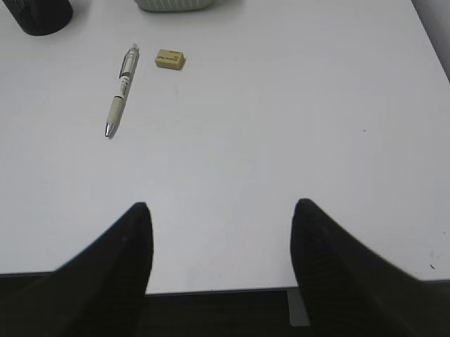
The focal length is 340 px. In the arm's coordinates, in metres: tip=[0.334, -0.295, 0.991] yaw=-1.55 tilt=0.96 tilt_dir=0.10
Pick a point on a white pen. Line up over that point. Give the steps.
White pen: pixel (131, 56)
Spot straight below the gripper: (245, 303)
Gap right in the picture ≈ -0.133 m
Gap up in the picture ≈ 0.298 m
Picture right, in the arm's axes = (cos(yaw), sin(yaw)) = (cos(-1.55), sin(-1.55)) = (0.021, -1.000)
Picture up, in the arm's axes = (-sin(yaw), cos(yaw)) = (1.000, 0.021)
Move = gap right × picture right + gap up × picture up = -0.133 × (0.021, -1.000) + 0.298 × (1.000, 0.021) = (0.295, 0.139) m
Goal = tip + move = (0.334, -0.295) + (0.295, 0.139) = (0.629, -0.156) m
Distance to move = √(0.295² + 0.139²) = 0.326 m
Already lined up (within 0.02 m)? 0.326 ≥ 0.02, so no
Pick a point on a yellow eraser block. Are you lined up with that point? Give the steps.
Yellow eraser block: pixel (167, 59)
Spot straight below the gripper: (245, 303)
Gap right in the picture ≈ -0.084 m
Gap up in the picture ≈ 0.285 m
Picture right, in the arm's axes = (cos(yaw), sin(yaw)) = (cos(-1.55), sin(-1.55)) = (0.021, -1.000)
Picture up, in the arm's axes = (-sin(yaw), cos(yaw)) = (1.000, 0.021)
Move = gap right × picture right + gap up × picture up = -0.084 × (0.021, -1.000) + 0.285 × (1.000, 0.021) = (0.283, 0.090) m
Goal = tip + move = (0.334, -0.295) + (0.283, 0.090) = (0.617, -0.205) m
Distance to move = √(0.283² + 0.090²) = 0.297 m
Lined up (within 0.02 m)? 0.297 ≥ 0.02, so no
